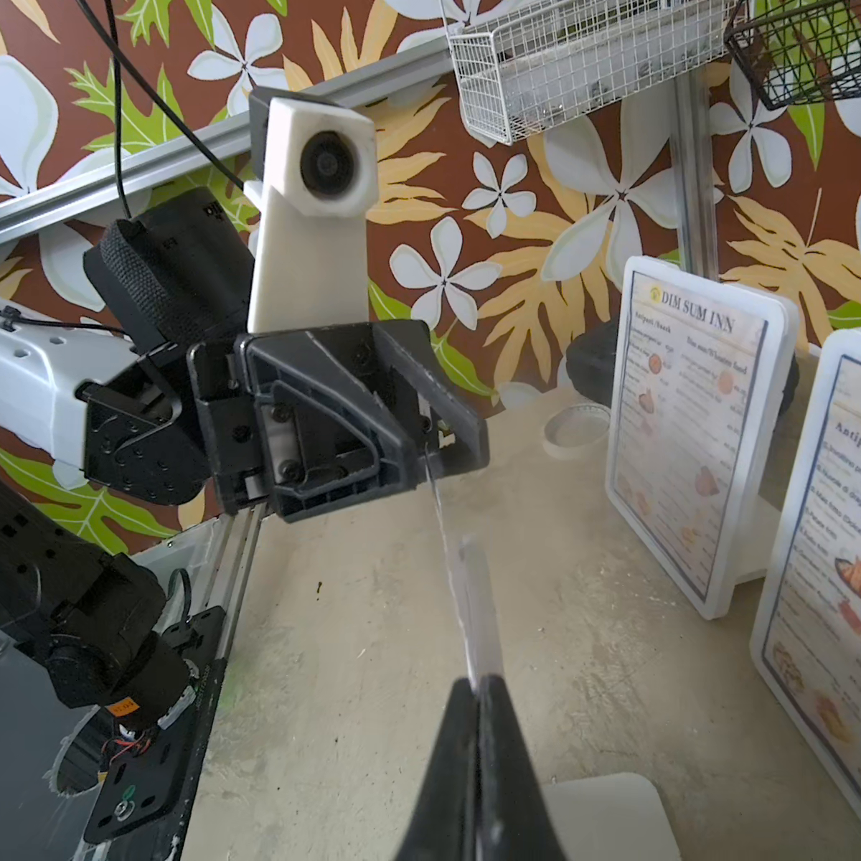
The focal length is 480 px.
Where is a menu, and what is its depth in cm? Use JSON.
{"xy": [694, 342], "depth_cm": 32.7}
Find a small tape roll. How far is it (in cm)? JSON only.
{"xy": [575, 432], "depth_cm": 59.7}
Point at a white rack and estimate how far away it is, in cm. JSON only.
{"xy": [560, 58], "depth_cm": 44.5}
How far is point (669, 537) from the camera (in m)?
0.39
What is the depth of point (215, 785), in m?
0.39
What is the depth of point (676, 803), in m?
0.28
